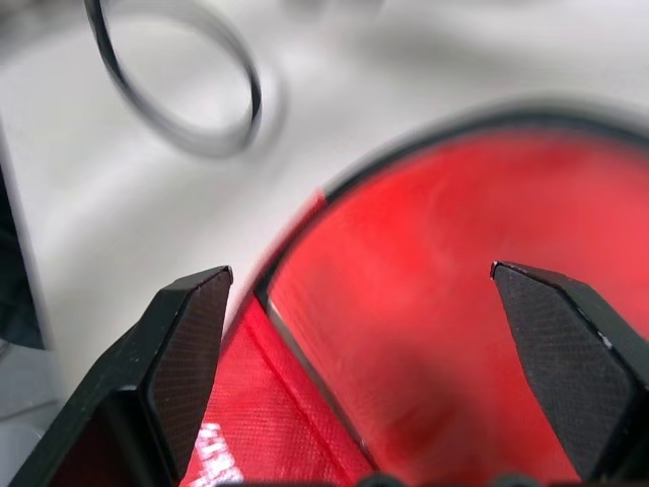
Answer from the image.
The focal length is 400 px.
Prompt: What distance separates the spot at (170,465) from the camera (inches)?
Response: approximately 2.6 inches

Prompt: How far away does the spot at (136,327) sit from the point where this was shot (inches)?
Response: approximately 2.8 inches

Prompt: camera to the spot at (397,149) distance pls
Give it in inches.
Response: approximately 8.2 inches

